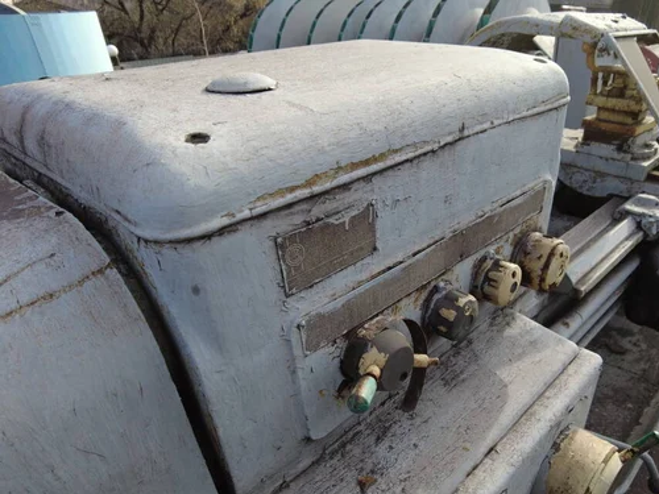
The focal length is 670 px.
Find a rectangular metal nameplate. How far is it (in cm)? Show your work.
Location: (418, 272)
Edges: (305, 340), (547, 187)
Size in the image = sqrt((547 - 305)^2 + (340 - 187)^2) = 286 px
True size: about 32.4 cm
Distance from the camera = focal length * true size / size in the image = 670 * 32.4 / 286 = 75.9 cm
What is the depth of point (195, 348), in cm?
61.8
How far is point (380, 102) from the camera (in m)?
0.685
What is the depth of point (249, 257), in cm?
61.5
